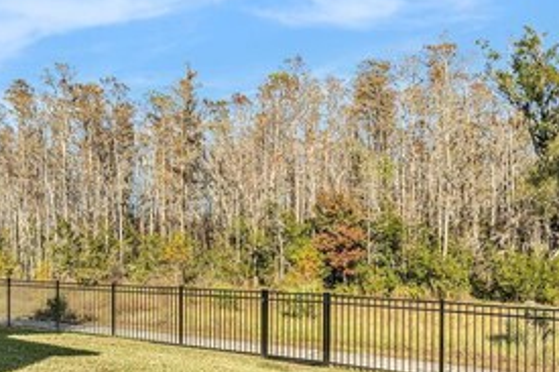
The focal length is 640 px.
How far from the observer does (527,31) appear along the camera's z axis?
22756mm

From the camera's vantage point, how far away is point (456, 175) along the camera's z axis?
30038 millimetres

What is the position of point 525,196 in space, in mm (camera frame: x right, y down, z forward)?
(8414, 462, 23999)

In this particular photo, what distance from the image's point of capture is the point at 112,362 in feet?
29.1

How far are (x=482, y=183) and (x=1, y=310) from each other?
70.7ft

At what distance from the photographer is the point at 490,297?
70.1 feet

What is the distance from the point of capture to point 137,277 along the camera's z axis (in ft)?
80.8

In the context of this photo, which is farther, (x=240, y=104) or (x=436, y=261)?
(x=240, y=104)

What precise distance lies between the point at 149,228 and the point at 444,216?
47.8 feet

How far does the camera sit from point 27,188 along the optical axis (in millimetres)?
34230

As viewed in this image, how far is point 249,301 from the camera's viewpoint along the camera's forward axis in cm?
1236

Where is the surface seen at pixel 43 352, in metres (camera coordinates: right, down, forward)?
(-3.71, 2.62, 9.38)

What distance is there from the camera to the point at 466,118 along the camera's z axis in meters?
30.9

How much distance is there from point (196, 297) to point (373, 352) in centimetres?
351

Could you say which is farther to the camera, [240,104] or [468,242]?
[240,104]

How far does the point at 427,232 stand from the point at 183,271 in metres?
9.92

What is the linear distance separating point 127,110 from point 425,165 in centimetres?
1599

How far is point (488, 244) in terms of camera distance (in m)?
25.9

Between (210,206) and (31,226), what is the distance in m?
10.5

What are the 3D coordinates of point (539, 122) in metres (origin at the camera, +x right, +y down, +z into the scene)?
(8.30, -1.96, 22.67)
